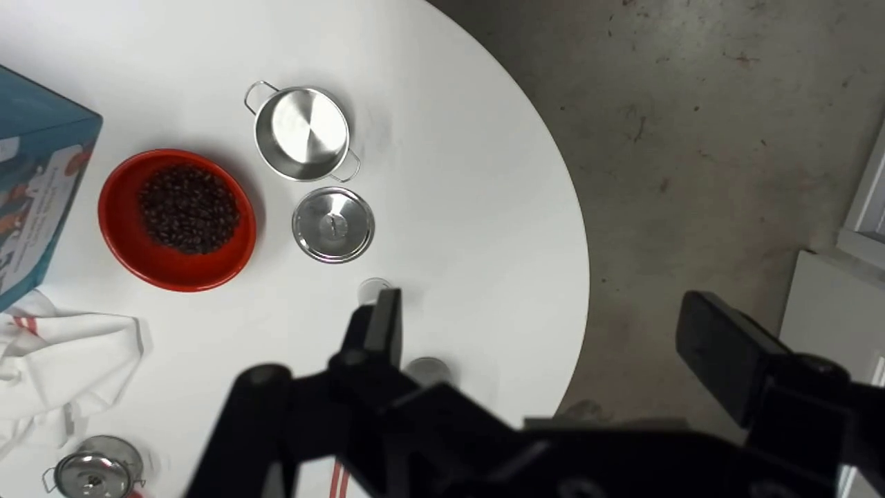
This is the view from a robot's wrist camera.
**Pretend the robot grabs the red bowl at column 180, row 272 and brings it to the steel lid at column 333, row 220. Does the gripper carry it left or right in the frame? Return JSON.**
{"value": "right"}

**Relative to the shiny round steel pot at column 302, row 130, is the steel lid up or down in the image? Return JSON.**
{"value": "down"}

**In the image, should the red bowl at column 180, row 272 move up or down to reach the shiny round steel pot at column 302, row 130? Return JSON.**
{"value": "up"}

